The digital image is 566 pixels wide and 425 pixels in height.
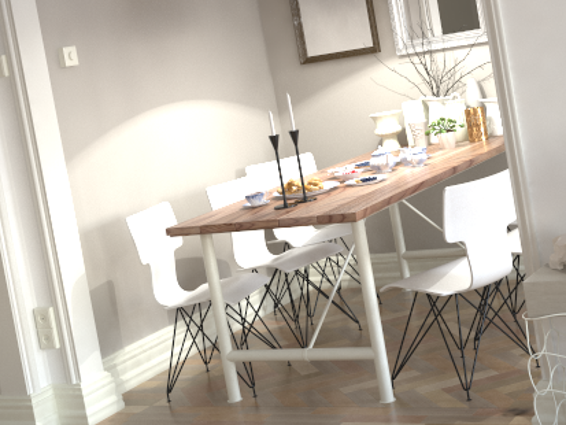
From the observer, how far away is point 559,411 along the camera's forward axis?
394cm

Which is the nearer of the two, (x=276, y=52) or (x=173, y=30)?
(x=173, y=30)

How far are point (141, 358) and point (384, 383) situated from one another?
138 cm

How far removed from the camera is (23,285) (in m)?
4.98

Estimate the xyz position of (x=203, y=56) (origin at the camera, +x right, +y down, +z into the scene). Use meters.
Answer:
(-0.41, -0.80, 6.18)

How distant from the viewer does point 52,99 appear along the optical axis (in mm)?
4964

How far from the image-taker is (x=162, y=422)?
15.9ft

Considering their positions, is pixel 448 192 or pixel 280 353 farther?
pixel 280 353

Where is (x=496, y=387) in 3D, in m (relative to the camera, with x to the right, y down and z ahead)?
(0.79, 0.64, 4.55)

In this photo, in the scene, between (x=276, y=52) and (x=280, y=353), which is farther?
(x=276, y=52)

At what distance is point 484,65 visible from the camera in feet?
20.0

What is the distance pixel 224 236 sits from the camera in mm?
6222

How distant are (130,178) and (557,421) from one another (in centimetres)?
244

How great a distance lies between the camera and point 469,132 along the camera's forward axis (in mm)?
5933

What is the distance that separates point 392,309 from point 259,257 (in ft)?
2.40

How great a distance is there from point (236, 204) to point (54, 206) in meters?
0.76

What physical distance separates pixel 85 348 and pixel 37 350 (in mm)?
193

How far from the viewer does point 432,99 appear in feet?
20.0

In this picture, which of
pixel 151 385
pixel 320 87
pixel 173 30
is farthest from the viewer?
pixel 320 87

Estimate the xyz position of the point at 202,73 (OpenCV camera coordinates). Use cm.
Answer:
(-41, -71, 616)

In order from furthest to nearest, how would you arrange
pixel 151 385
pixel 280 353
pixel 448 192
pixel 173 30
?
pixel 173 30 → pixel 151 385 → pixel 280 353 → pixel 448 192

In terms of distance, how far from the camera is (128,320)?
5.53m

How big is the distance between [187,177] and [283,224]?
1.55 meters
